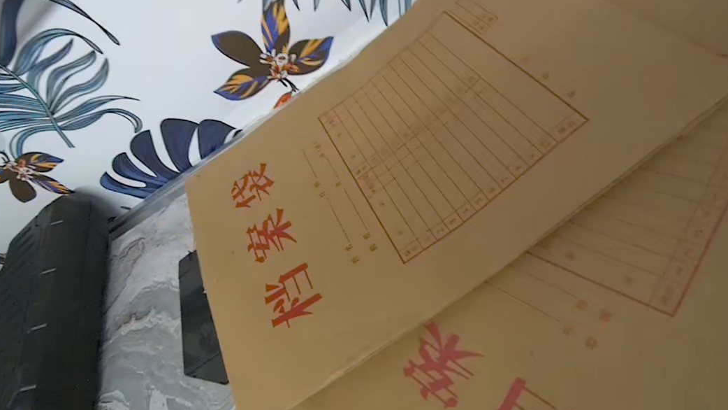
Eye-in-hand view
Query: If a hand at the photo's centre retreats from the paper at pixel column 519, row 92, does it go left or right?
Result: left
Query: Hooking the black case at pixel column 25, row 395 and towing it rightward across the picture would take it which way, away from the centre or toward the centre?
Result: toward the centre
